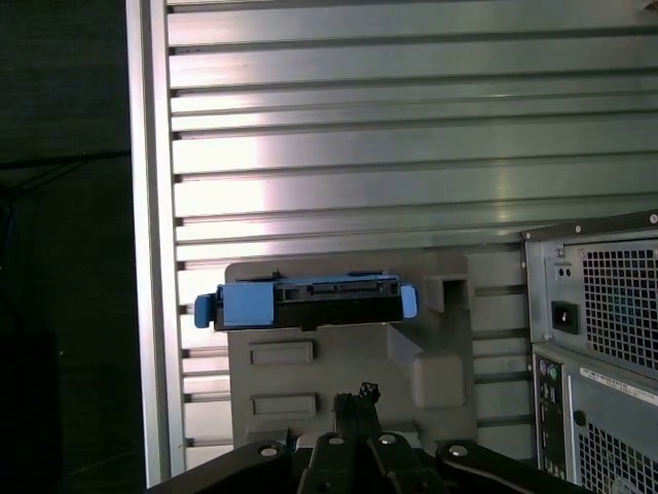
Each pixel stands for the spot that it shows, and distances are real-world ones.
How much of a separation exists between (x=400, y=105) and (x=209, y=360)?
0.945ft

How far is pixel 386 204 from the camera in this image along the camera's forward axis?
37.0 cm

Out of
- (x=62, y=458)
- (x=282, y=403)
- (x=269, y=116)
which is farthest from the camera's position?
(x=62, y=458)

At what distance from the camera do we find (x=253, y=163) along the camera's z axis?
36.8cm

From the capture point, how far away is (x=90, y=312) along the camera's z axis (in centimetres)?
113.3

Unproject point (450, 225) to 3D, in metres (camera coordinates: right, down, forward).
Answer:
(0.111, -0.023, 0.371)

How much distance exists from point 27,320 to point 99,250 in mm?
284

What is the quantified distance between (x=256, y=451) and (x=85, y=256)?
1.229 meters

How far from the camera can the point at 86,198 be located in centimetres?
114.2

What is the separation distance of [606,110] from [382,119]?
0.210 m

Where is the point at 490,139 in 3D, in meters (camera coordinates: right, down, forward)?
(0.149, -0.103, 0.373)

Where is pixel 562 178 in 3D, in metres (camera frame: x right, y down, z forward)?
(0.217, -0.067, 0.374)

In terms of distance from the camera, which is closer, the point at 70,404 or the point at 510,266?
the point at 510,266

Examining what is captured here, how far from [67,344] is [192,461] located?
0.992 metres

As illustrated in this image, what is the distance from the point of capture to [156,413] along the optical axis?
14.08 inches

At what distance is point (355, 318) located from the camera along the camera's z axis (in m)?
0.214

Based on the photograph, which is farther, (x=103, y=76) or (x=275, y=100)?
(x=103, y=76)

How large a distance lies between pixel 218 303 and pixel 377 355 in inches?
7.43

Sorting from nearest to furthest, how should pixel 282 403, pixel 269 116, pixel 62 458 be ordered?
pixel 282 403, pixel 269 116, pixel 62 458

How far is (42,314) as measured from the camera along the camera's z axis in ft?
3.722

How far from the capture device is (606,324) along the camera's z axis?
286mm

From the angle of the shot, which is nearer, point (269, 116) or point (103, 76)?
point (269, 116)

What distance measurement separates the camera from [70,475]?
111.8cm
